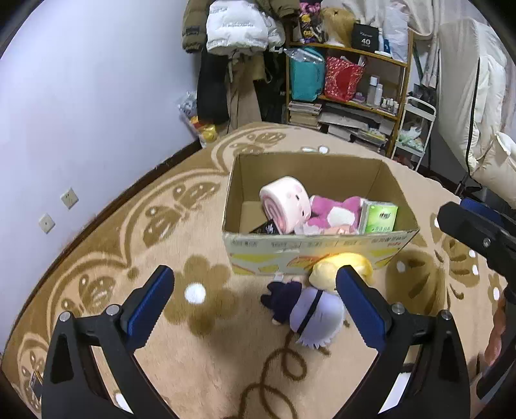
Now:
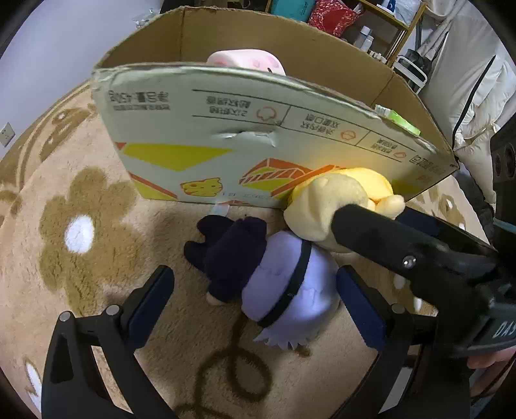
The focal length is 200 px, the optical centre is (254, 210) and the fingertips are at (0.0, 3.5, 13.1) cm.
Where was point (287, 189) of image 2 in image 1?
[310, 266]
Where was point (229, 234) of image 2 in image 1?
[283, 290]
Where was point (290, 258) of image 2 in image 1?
[310, 298]
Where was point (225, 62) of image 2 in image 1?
[271, 196]
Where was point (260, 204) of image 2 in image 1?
[299, 273]
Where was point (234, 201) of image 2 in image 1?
[285, 273]
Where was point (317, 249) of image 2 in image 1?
[325, 292]
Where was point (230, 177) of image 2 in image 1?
[282, 264]
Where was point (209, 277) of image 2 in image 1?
[274, 311]
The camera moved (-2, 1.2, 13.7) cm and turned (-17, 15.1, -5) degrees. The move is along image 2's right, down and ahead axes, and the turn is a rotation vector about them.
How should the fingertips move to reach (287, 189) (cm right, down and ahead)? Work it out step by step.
In image 1: (310, 266)
Lens distortion: too large to triangulate
Depth ≈ 12.9 cm
Right of the camera = (x - centre x) × depth / focal length = (287 - 254) × 12.9 / 200 = 2.1 cm
Down from the camera = (y - centre y) × depth / focal length = (189 - 210) × 12.9 / 200 = -1.4 cm
Offset = (right, down, depth) - fingertips = (2.1, -1.4, 12.9) - (0.0, 3.5, 13.1) = (2.1, -4.9, -0.2) cm
If I closed now, would that point be between the fingertips? no
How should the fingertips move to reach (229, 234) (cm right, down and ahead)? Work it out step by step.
In image 1: (283, 290)
Lens distortion: small
Corrected for the turn = (283, 290) rotated by (17, -15.1, 5) degrees = (225, 226)
Shift in y = 226 - 234 = -8 px, too small to triangulate
Depth ≈ 11.6 cm
Right of the camera = (x - centre x) × depth / focal length = (229 - 254) × 11.6 / 200 = -1.4 cm
Down from the camera = (y - centre y) × depth / focal length = (234 - 210) × 11.6 / 200 = 1.4 cm
Offset = (right, down, depth) - fingertips = (-1.4, 1.4, 11.6) - (0.0, 3.5, 13.1) = (-1.4, -2.1, -1.5) cm
If I closed now, would that point be between the fingertips? no
